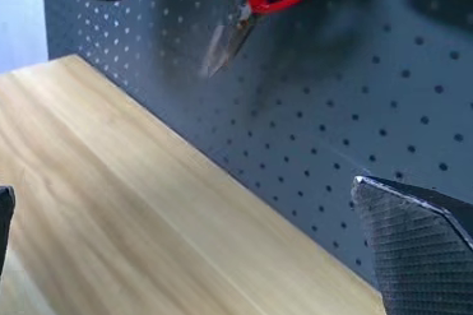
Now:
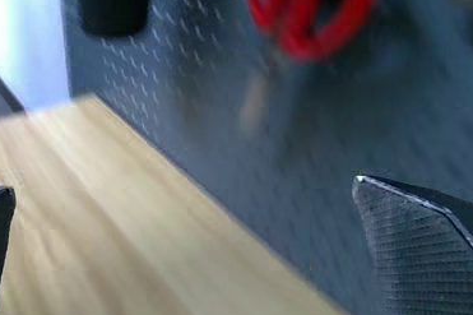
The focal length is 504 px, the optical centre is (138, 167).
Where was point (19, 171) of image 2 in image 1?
[14, 124]
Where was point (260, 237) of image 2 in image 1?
[234, 176]
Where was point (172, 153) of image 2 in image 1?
[153, 106]
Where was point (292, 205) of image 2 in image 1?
[263, 146]
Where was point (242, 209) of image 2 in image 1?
[218, 153]
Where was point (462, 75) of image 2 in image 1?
[401, 31]
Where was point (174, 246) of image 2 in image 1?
[161, 185]
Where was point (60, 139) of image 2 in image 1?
[49, 94]
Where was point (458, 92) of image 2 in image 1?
[398, 44]
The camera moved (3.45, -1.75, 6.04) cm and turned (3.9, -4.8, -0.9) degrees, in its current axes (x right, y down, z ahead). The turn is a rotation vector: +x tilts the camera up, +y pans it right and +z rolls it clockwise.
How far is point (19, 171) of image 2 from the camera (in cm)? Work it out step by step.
Same point in image 1: (14, 124)
Lens distortion: small
Without the rotation = (14, 124) rotated by (-3.9, 4.8, 0.9) degrees = (59, 157)
Disparity in x = 59 - 19 = 40 px
Pixels from centre = 59 - 138 = -79 px
Depth = (focal length * move right - pixels from centre * move ahead) / disparity = (504 * 3.45 - (-79) * 6.04) / 40 = (1738.8 - (-477.16)) / 40 = 2215.96 / 40 = 55.4 cm
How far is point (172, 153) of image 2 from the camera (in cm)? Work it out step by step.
Same point in image 1: (153, 106)
Lens distortion: small
Without the rotation = (153, 106) rotated by (-3.9, 4.8, 0.9) degrees = (196, 141)
Disparity in x = 196 - 172 = 24 px
Pixels from centre = 196 - 138 = 58 px
Depth = (focal length * move right - pixels from centre * move ahead) / disparity = (504 * 3.45 - 58 * 6.04) / 24 = (1738.8 - 350.32) / 24 = 1388.48 / 24 = 57.9 cm
